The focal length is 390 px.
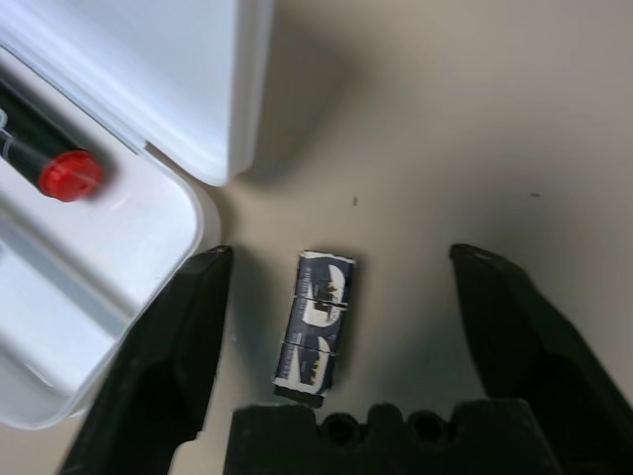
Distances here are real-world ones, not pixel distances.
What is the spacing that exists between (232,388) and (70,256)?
6.5 cm

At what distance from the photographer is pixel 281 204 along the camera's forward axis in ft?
0.398

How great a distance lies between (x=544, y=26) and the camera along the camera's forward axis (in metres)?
0.118

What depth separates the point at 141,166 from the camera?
12.1cm

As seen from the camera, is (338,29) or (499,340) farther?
(338,29)

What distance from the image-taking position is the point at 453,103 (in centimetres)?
11.9

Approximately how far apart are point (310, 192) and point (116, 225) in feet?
0.200

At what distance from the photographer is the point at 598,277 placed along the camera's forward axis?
0.110 meters

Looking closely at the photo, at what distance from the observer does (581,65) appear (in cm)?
11.6

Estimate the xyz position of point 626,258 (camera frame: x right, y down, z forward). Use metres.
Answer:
(0.090, 0.006, 0.110)

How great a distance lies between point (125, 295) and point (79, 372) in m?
0.028

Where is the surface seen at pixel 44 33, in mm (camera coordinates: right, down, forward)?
(-80, -61, 115)

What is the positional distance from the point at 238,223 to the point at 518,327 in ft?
0.268

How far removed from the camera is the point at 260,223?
12.1 centimetres

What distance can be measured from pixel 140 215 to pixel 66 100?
0.046 m

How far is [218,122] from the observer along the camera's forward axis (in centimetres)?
8.9

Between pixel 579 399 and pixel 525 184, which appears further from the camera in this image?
pixel 525 184

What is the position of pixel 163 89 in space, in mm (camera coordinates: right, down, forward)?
(-37, -37, 98)

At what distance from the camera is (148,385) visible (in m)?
0.073

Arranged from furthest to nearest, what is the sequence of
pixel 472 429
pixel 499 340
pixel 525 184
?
pixel 525 184 → pixel 499 340 → pixel 472 429

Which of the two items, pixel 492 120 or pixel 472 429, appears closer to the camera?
pixel 472 429

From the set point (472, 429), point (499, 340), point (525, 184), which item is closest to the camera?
point (472, 429)

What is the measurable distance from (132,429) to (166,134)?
0.075 m
